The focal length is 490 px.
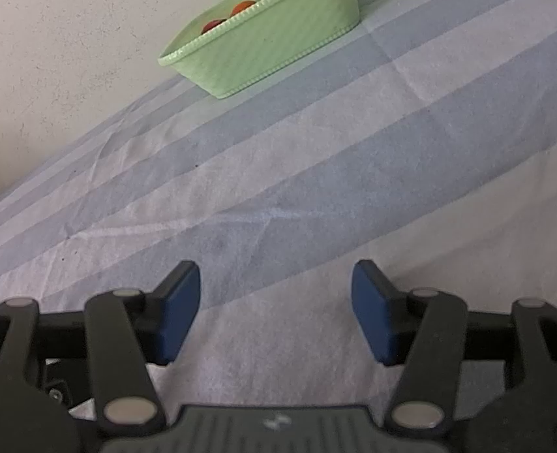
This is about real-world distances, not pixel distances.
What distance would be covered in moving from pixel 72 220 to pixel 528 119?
0.326m

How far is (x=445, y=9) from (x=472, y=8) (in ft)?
0.073

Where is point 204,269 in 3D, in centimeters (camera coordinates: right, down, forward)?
(-3.4, 2.0, 22.0)

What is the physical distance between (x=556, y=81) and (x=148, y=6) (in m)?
0.492

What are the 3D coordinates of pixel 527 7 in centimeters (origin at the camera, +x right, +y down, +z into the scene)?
(13.8, -11.5, 22.0)

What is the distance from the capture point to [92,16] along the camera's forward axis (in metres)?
0.525

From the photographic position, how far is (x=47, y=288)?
0.977ft

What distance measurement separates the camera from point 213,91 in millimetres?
364

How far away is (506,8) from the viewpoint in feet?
0.761

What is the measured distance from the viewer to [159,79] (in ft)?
1.925

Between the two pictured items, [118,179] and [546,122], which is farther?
[118,179]

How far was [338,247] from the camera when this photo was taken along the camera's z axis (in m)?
0.184

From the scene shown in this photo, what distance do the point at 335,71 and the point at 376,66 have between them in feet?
0.107

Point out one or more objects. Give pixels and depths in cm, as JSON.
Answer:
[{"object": "pale green basket", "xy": [278, 44], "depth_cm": 33.2}]

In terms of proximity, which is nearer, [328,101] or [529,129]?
[529,129]

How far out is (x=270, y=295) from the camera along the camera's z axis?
186 millimetres

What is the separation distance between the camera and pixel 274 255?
0.201 meters

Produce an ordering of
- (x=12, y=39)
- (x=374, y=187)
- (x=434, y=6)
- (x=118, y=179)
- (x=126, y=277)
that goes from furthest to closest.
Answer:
(x=12, y=39), (x=118, y=179), (x=434, y=6), (x=126, y=277), (x=374, y=187)
